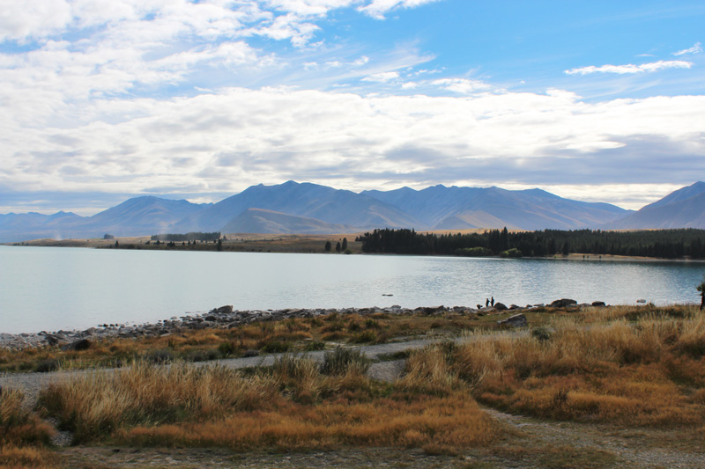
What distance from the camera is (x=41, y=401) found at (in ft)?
31.9

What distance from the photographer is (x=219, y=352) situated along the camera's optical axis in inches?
653

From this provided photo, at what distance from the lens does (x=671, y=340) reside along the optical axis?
1616 cm

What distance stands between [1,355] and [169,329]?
1054 cm

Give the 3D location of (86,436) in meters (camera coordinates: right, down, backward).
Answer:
(-4.78, 3.63, -8.50)

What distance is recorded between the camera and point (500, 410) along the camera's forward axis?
1080cm

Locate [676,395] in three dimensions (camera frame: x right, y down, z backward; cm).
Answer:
(733, 365, -1069)

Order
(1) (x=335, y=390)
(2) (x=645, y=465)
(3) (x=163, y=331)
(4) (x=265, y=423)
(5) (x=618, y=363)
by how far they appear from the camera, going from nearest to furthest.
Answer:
(2) (x=645, y=465)
(4) (x=265, y=423)
(1) (x=335, y=390)
(5) (x=618, y=363)
(3) (x=163, y=331)

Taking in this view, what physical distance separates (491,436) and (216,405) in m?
5.49

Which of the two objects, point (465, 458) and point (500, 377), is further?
point (500, 377)

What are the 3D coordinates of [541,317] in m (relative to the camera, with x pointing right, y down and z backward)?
(11.44, 5.01, -28.58)

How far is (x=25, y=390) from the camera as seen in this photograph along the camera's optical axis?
10.4 metres

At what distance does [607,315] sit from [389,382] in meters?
16.8

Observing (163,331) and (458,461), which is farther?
(163,331)

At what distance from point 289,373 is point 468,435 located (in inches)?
215

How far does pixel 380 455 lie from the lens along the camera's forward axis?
310 inches

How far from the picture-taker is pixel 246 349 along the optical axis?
17484 mm

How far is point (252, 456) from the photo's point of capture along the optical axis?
7863 millimetres

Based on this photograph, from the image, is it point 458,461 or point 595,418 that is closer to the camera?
point 458,461

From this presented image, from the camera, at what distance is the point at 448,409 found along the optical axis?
32.7ft

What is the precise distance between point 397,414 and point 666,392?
6.57 m

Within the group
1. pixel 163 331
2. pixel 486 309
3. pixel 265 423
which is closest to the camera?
pixel 265 423

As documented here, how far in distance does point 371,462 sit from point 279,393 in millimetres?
4175
